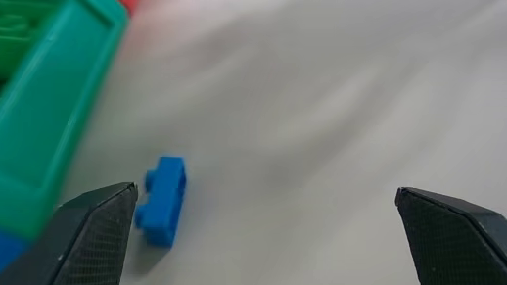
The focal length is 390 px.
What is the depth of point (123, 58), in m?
0.21
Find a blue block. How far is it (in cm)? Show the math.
Location: (162, 199)
Edge pixels: (151, 246), (169, 157)
Span in the image = √((169 − 151)² + (246 − 157)²) = 91 px
Real span ≈ 3.7 cm
Distance = focal length × real span / span in the image = 390 × 3.7 / 91 = 15.9 cm
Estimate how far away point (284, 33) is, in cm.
21.4
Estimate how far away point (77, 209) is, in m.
0.07
